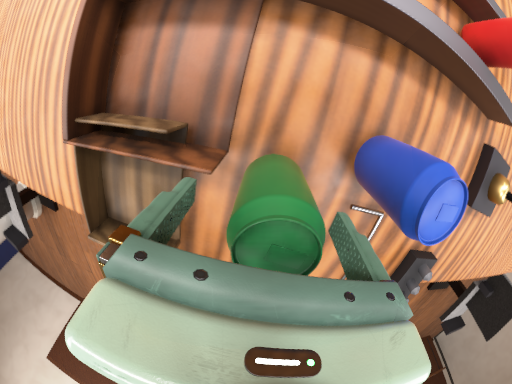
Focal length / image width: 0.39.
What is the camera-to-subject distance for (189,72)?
0.173m

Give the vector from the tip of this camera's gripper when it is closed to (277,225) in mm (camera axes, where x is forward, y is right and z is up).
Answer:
(-45, 4, -7)

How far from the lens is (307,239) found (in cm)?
11.0

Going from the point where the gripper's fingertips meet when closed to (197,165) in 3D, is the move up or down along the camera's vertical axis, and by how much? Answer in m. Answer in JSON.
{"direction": "up", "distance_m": 0.032}

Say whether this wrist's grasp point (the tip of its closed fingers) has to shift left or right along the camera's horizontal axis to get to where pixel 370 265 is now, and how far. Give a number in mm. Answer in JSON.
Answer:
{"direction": "right", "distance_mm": 56}

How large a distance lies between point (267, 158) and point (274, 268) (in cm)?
10.2

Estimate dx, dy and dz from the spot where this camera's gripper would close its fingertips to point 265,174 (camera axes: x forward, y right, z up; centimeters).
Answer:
(-0.5, -0.1, 2.4)

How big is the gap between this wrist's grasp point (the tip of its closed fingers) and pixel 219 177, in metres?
0.093

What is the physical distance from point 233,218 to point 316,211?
5.0 cm

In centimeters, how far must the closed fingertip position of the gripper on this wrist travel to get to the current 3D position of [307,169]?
8.7

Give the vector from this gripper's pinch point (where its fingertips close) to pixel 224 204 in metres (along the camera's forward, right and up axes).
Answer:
(0.088, -0.046, -0.004)

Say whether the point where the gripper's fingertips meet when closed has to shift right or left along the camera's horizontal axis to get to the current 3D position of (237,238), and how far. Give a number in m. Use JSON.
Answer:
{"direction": "left", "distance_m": 0.018}

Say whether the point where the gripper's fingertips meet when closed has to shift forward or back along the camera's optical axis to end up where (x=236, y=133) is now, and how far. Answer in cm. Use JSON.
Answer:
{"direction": "forward", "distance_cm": 5.1}

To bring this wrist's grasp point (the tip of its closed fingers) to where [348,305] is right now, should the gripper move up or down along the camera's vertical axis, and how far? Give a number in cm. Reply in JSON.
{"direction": "down", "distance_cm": 2.6}

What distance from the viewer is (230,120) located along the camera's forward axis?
0.194 m

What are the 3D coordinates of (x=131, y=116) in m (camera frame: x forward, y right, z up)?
(0.181, -0.137, 0.083)

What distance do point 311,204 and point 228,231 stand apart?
0.053 metres

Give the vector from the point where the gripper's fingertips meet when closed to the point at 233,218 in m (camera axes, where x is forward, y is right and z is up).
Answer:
(-0.033, -0.022, -0.005)

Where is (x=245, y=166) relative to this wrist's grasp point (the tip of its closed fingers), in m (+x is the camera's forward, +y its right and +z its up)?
(0.066, -0.020, 0.039)

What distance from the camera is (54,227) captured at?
138.8cm
